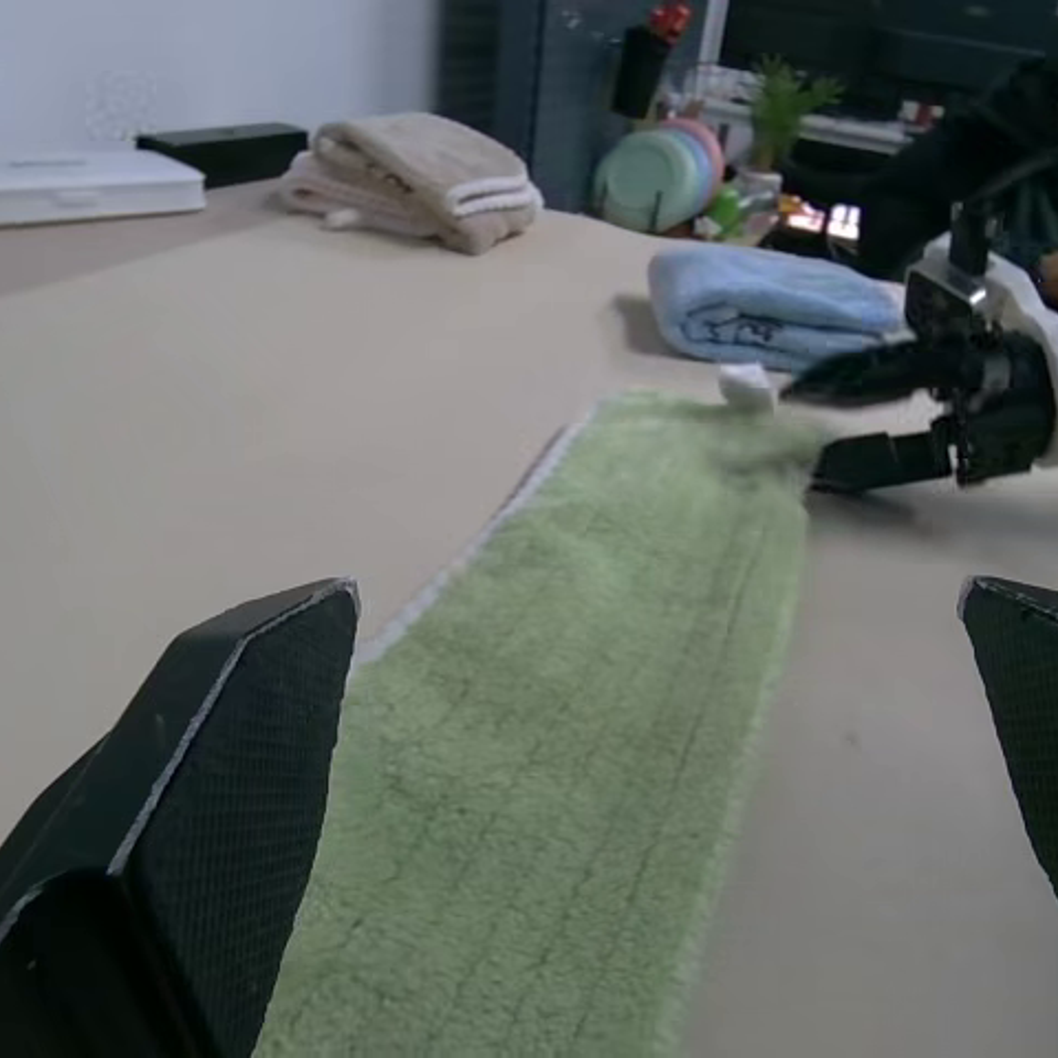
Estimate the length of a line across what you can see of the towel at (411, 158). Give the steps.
Actual size ≈ 15.5 cm
Opposite edges: (348, 121), (526, 225)
Apparent size = √((526 - 348)² + (225 - 121)²) = 206 px
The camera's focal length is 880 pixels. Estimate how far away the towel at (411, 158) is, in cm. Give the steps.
Depth = focal length × actual size / apparent size = 880 × 15.5 / 206 = 66.2 cm
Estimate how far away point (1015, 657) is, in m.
0.09
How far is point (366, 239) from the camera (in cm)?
66.0
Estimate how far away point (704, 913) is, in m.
0.19
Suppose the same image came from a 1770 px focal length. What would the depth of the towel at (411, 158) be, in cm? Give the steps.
Depth = focal length × actual size / apparent size = 1770 × 15.5 / 206 = 133.2 cm
